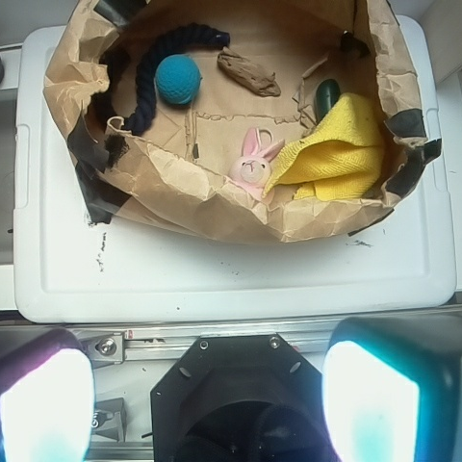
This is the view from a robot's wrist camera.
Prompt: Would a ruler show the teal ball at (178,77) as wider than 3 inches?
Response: No

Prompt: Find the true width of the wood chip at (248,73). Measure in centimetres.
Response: Approx. 2.4 centimetres

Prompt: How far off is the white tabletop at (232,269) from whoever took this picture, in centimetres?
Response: Approx. 29.4 centimetres

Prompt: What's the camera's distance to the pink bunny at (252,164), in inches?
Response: Approx. 10.4 inches

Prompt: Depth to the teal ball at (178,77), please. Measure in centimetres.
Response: Approx. 26.9 centimetres

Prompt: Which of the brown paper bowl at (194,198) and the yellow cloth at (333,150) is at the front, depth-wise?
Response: The brown paper bowl

